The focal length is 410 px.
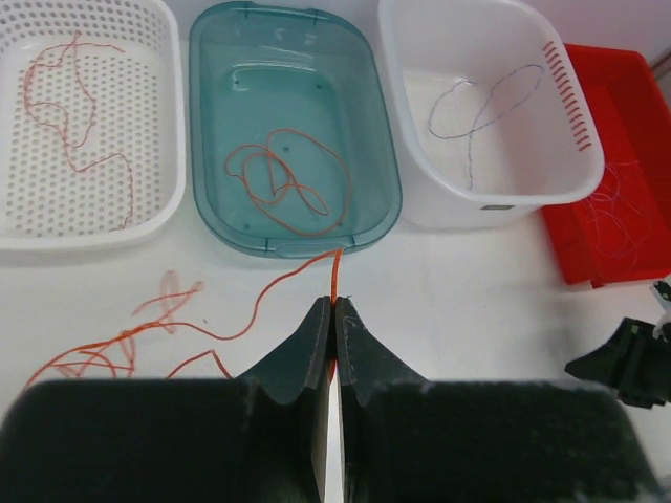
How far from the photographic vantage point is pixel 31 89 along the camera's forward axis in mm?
524

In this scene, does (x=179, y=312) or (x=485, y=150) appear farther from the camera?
(x=485, y=150)

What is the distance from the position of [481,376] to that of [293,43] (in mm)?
553

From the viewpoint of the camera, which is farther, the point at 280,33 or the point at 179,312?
the point at 280,33

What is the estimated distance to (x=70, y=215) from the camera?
1.592ft

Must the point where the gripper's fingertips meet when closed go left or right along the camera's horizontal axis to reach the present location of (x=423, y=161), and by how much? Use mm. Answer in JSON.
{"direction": "right", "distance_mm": 97}

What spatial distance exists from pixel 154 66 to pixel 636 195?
2.736 ft

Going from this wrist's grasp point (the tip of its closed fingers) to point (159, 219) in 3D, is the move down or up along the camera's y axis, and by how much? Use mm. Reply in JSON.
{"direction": "up", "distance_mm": 57}

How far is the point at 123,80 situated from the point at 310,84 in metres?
0.27

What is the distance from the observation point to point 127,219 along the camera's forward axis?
0.50 m

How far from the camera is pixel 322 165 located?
0.60 metres

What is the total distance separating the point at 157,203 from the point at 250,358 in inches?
8.86

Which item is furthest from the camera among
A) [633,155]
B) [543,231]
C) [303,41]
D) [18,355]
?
[633,155]

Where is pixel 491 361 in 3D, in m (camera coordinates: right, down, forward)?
(0.211, 0.141, 0.563)

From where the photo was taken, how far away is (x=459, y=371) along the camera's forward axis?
546 mm

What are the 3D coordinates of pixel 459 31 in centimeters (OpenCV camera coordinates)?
(19.2, -35.7, 64.4)

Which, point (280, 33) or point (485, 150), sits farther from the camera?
point (485, 150)

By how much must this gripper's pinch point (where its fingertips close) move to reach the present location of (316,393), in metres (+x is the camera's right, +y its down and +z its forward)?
(-0.002, 0.005, -0.082)

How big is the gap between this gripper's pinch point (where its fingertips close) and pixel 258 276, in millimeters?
385

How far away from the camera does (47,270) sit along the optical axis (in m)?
0.46

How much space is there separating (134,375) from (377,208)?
351 mm

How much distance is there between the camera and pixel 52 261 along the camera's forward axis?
468 mm

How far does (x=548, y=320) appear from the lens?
1.996 feet

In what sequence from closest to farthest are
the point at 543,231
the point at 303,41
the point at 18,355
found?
the point at 18,355, the point at 303,41, the point at 543,231

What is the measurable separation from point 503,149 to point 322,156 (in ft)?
1.01

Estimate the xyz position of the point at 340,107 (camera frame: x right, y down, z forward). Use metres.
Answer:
(0.004, -0.236, 0.644)

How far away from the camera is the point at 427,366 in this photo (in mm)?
538
